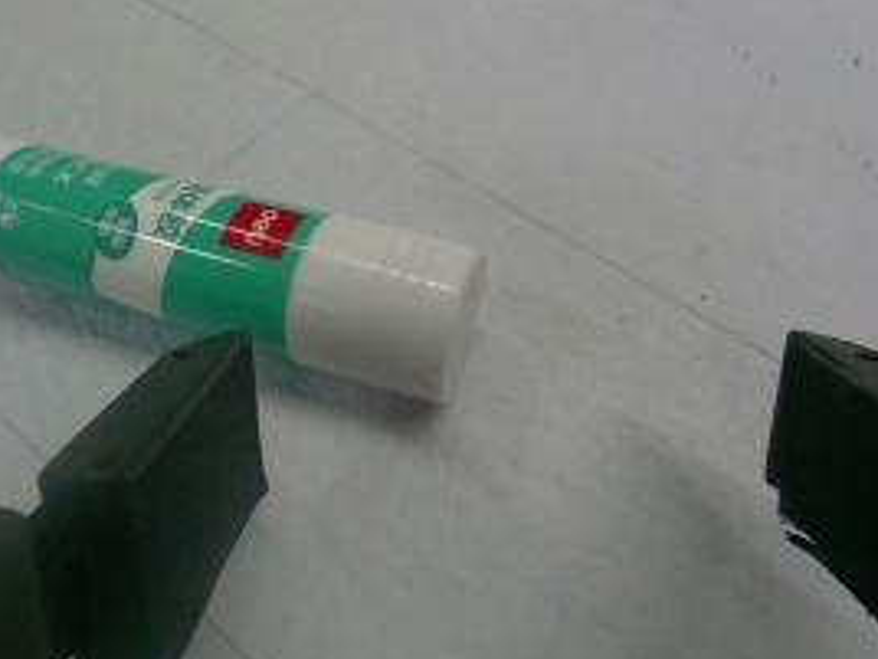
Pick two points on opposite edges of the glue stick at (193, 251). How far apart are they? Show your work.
Physical span ≈ 2.3 cm
Opposite edges: (175, 323), (211, 187)
Span in pixels = sqrt((211 - 175)^2 + (323 - 187)^2) = 141 px
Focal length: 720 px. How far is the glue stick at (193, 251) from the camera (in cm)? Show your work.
Depth = focal length * physical span / span in pixels = 720 * 2.3 / 141 = 11.7 cm
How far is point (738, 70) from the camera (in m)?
0.171
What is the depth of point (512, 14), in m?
0.179
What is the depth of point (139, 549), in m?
0.064
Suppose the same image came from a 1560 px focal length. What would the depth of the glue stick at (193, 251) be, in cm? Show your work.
Depth = focal length * physical span / span in pixels = 1560 * 2.3 / 141 = 25.4 cm
